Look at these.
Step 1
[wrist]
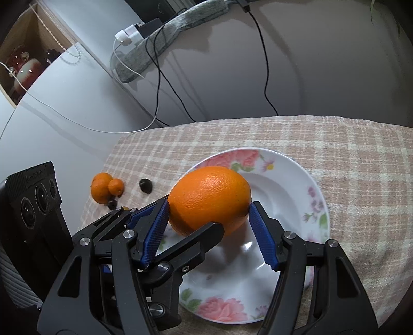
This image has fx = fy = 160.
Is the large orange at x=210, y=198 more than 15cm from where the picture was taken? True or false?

false

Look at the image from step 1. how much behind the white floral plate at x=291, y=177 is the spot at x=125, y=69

approx. 25.3cm

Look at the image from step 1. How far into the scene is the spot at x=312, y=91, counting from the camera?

approx. 27.3cm

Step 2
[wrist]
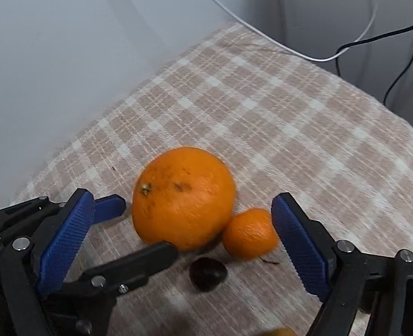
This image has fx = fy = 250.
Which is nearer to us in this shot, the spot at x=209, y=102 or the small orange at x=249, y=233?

the small orange at x=249, y=233

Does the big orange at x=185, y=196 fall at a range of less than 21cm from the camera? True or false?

true

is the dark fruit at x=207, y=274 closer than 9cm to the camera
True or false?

false

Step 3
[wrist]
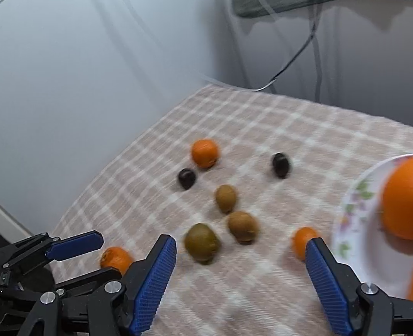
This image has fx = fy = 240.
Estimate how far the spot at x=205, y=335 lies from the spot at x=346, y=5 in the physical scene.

approx. 49.5cm

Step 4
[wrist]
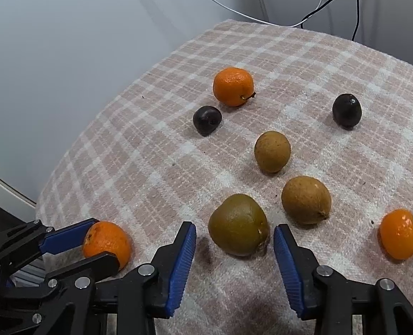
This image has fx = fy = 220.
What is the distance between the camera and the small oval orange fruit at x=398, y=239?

approx. 7.5cm

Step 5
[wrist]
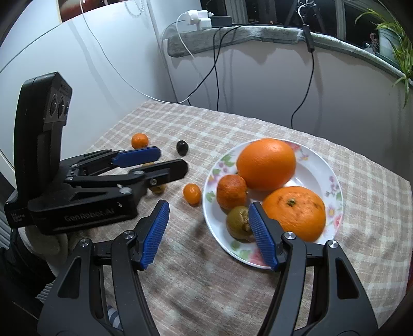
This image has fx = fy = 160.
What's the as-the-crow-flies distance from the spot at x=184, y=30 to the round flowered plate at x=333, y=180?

approx. 60.5cm

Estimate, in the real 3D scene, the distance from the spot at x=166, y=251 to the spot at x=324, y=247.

approx. 17.2cm

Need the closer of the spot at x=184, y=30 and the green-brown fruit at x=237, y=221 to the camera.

the green-brown fruit at x=237, y=221

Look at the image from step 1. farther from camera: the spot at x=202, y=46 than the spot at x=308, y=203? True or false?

true

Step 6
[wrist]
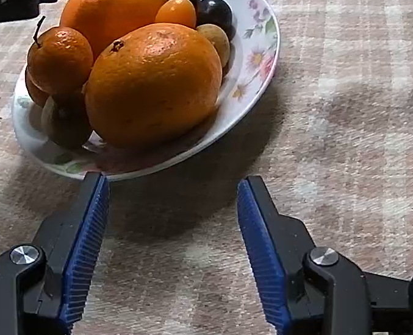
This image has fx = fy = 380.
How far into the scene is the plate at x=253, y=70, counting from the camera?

approx. 20.1cm

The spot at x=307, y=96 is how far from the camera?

approx. 20.4cm

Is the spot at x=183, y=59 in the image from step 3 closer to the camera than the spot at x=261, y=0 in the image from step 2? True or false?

false

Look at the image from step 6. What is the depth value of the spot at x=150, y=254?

approx. 18.4cm

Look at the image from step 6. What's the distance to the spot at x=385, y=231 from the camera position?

approx. 16.2cm

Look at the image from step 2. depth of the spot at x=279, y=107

approx. 21.1cm

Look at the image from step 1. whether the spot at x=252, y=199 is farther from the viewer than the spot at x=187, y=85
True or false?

false

